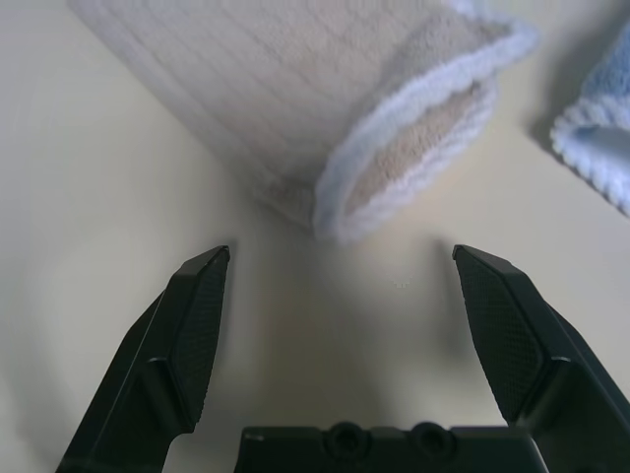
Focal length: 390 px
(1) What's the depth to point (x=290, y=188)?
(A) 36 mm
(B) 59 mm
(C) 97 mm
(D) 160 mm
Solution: (D)
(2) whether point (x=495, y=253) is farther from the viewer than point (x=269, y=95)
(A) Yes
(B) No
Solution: (B)
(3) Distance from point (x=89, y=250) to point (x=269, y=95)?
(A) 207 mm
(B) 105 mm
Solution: (B)
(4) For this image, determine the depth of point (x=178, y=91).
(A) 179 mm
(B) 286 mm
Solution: (A)
